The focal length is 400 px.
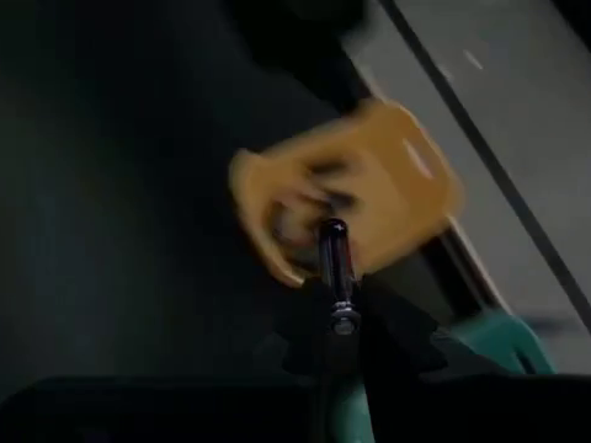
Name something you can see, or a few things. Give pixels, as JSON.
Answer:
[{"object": "thin dark battery", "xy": [331, 260]}]

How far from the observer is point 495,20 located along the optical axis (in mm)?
1808

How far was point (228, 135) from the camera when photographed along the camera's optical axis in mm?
336

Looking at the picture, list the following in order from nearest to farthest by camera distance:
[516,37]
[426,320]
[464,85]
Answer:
1. [426,320]
2. [464,85]
3. [516,37]

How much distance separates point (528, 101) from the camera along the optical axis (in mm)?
1689

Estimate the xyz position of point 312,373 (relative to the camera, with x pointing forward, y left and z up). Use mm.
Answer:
(60, -2, -23)

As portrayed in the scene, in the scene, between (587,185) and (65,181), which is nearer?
(65,181)

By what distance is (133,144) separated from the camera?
12.31 inches

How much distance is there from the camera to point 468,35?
5.660 ft

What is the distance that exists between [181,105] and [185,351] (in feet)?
0.643

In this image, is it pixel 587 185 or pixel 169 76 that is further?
pixel 587 185

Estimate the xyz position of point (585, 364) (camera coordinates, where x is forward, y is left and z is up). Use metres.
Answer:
(1.338, -0.978, -0.485)

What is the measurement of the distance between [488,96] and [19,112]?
172.3cm

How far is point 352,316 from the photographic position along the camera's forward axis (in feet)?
0.302

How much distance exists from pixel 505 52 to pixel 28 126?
1.959 metres

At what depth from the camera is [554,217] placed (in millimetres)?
1521

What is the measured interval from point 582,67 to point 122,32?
2198 millimetres

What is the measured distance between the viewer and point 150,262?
0.945ft
